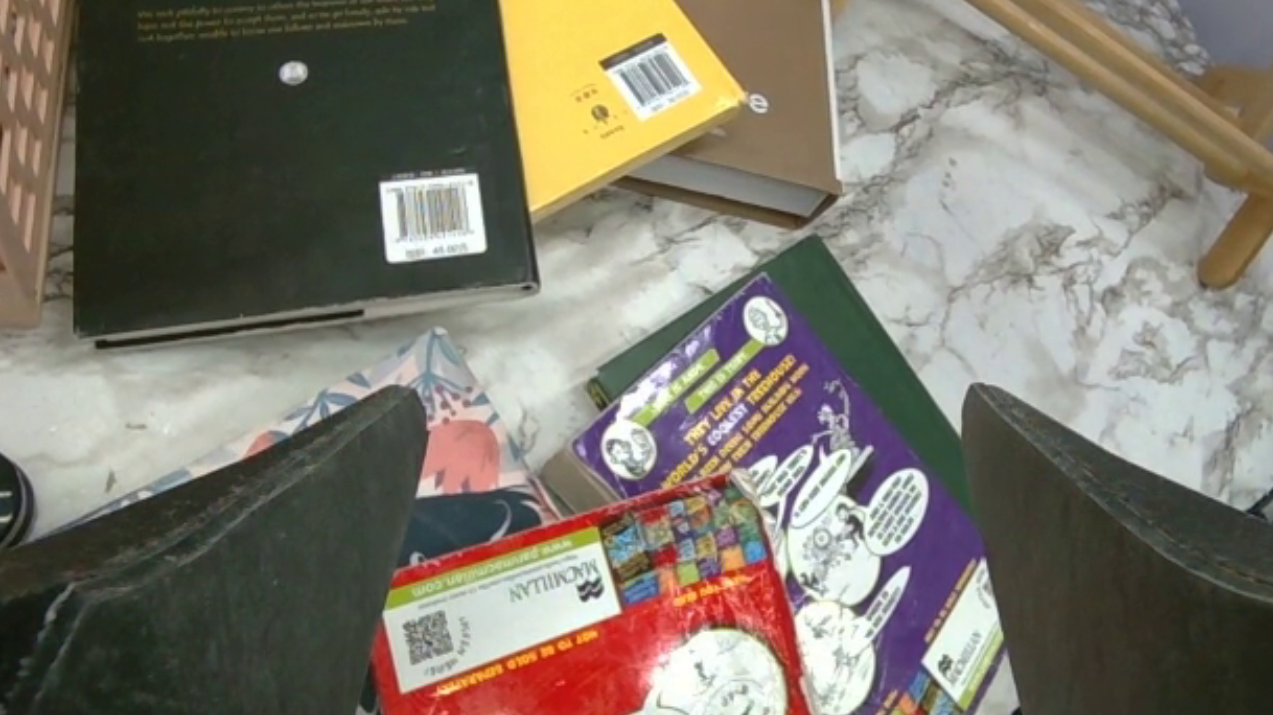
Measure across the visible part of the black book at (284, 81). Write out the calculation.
Actual size ≈ 15.0 cm
Endpoints: (79, 86), (507, 77)
Apparent size = √((507 - 79)² + (86 - 77)²) = 428 px
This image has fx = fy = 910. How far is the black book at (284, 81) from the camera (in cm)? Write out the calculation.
Depth = focal length · actual size / apparent size = 910 · 15.0 / 428 = 31.9 cm
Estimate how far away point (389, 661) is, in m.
0.253
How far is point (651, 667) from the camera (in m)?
0.282
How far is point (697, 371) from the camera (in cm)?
37.3
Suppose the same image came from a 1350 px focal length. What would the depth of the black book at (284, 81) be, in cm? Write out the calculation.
Depth = focal length · actual size / apparent size = 1350 · 15.0 / 428 = 47.3 cm
